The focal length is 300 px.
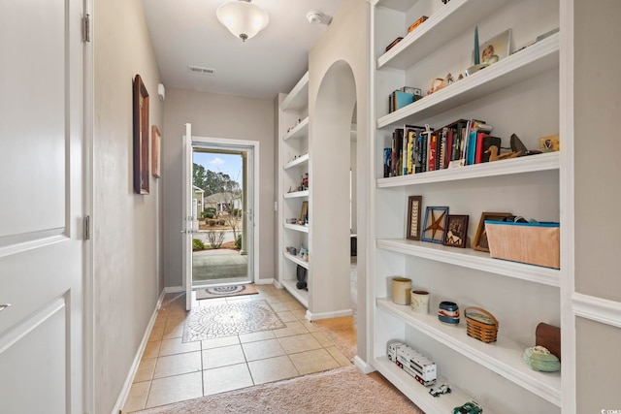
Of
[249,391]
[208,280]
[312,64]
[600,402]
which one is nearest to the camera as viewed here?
[600,402]

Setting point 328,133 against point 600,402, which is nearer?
point 600,402

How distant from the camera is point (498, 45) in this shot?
56.0 inches

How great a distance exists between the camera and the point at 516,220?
1.26 meters

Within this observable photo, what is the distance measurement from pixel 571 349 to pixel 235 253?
410 cm

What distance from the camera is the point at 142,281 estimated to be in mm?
2471

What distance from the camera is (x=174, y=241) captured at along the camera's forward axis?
4043 mm

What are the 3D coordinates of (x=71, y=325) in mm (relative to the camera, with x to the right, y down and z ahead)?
(-889, 440, 1103)

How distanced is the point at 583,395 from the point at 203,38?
3.51 meters

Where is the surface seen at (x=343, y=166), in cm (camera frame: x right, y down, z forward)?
(35, -43, 312)

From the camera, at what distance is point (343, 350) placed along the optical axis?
2.38 m

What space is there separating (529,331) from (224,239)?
389cm

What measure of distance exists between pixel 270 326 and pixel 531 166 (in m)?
2.48

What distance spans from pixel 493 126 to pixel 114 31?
6.83 feet

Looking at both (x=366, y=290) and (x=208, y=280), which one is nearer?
(x=366, y=290)

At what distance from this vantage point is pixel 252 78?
12.2 feet

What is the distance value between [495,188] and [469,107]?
0.48 metres

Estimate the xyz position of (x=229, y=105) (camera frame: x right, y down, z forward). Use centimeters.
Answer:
(-117, -147, 428)

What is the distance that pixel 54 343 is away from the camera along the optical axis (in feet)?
3.26

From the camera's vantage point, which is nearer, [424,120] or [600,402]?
[600,402]

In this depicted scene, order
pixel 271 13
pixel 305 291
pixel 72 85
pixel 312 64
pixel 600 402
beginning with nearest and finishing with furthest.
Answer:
1. pixel 600 402
2. pixel 72 85
3. pixel 271 13
4. pixel 312 64
5. pixel 305 291

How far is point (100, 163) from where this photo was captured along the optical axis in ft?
4.61

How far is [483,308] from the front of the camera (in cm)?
154
